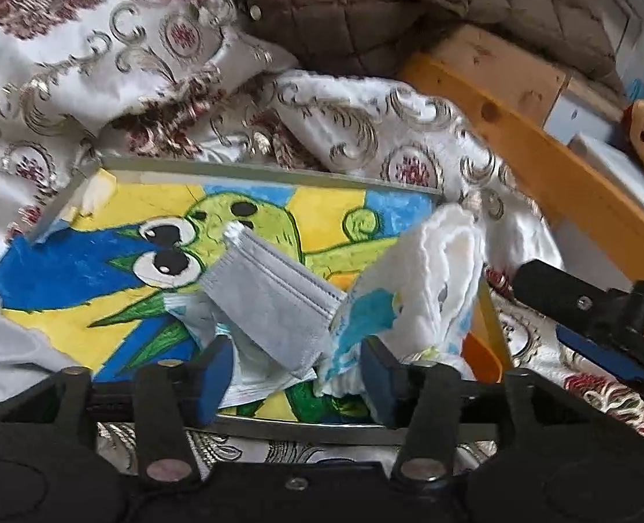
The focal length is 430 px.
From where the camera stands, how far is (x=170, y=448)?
0.07 meters

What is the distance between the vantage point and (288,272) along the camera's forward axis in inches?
8.54

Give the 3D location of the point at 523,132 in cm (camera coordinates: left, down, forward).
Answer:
(-22.2, -13.8, 42.2)

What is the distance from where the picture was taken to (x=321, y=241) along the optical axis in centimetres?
38.3

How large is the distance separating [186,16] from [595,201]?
0.53m

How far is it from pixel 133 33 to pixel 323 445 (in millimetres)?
472

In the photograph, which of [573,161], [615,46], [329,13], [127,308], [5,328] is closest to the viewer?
[5,328]

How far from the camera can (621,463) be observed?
54mm

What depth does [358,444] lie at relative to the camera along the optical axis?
0.24 metres

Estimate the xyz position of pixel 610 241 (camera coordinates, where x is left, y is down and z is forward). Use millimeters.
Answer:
(-273, -15, 342)

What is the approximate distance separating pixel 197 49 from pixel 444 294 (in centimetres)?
44.5

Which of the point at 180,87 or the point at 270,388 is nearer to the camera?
the point at 270,388

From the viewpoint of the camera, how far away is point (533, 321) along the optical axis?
315mm

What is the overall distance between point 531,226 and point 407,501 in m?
0.40

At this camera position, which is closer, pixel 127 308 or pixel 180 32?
pixel 127 308

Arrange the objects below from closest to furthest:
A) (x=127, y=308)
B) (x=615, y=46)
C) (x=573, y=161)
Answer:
(x=127, y=308) < (x=573, y=161) < (x=615, y=46)

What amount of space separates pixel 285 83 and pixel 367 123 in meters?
0.16

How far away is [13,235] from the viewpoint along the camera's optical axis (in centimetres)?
31.1

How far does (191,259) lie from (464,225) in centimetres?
21.8

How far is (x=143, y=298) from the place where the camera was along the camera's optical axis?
30.6 centimetres

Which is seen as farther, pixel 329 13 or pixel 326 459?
pixel 329 13

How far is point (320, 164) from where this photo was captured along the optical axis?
20.23 inches

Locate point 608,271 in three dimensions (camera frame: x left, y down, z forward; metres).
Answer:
(-0.273, 0.012, 0.347)
